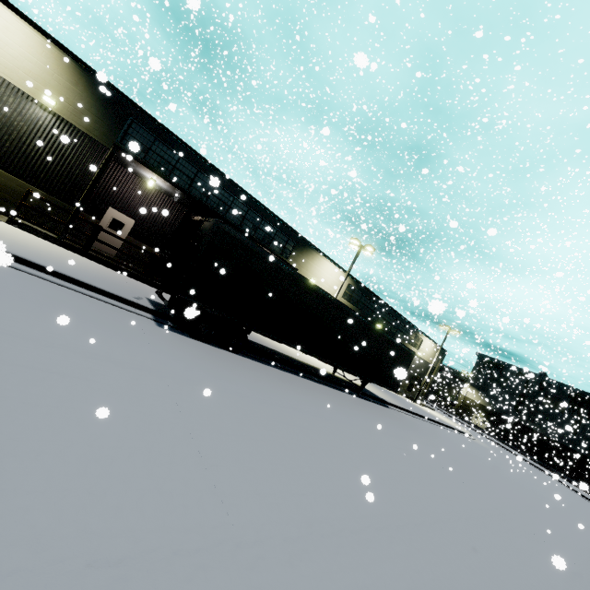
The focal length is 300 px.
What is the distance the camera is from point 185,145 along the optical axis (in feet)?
55.2

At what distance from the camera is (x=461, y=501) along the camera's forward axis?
776 cm

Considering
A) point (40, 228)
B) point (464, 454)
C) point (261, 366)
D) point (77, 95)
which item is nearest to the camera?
point (261, 366)

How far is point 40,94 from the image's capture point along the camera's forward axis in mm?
13219

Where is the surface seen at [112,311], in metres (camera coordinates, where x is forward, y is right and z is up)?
(8.23, -5.10, -0.45)

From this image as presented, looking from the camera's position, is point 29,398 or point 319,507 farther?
point 319,507

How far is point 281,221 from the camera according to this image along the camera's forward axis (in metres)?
21.4

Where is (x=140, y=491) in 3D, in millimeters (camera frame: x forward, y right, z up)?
(2848, -1491, -1900)

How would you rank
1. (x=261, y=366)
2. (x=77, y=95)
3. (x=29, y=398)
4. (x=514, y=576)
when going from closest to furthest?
(x=29, y=398) < (x=514, y=576) < (x=261, y=366) < (x=77, y=95)

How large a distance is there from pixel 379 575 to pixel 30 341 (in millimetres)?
5710

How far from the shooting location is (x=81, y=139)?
14359 mm

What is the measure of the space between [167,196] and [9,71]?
8.10 meters

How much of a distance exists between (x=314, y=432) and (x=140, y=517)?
5.04 metres

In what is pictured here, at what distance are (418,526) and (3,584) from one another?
5661 mm

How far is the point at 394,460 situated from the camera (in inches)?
324

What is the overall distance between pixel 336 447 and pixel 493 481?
425 inches

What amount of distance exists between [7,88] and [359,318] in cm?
1865

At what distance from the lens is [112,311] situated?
8227 mm

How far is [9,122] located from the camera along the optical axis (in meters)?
12.9

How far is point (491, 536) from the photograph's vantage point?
6.50 metres

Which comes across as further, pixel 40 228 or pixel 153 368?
pixel 40 228

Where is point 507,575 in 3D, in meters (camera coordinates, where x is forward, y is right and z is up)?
(5.07, 3.65, -4.82)
